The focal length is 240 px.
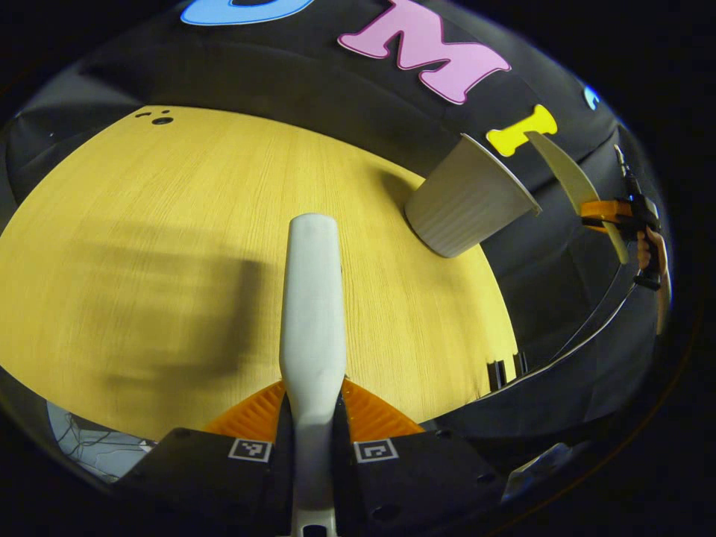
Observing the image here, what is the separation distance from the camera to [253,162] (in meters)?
0.36

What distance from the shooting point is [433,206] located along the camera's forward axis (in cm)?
42.2

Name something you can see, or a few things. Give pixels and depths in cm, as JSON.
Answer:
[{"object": "pale wood-grain desktop", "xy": [146, 246], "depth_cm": 18.5}]

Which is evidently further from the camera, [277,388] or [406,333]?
[406,333]

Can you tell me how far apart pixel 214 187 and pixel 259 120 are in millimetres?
356

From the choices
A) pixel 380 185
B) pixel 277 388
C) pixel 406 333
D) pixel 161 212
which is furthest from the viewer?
pixel 380 185

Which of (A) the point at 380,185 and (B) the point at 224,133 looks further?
(A) the point at 380,185

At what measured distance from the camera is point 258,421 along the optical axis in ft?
0.27

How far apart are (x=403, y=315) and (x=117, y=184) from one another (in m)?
0.48

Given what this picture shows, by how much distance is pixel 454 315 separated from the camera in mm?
416

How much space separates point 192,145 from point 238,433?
484 mm

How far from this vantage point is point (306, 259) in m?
0.14

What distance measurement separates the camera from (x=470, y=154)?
1.090 ft

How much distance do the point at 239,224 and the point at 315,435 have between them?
0.28m

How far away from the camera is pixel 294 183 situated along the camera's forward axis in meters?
0.38

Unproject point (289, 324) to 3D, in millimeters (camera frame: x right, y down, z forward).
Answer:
(-35, 33, 117)

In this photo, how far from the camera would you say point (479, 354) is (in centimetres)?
41.4

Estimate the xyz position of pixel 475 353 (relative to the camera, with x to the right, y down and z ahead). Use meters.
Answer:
(0.240, 0.182, 0.404)
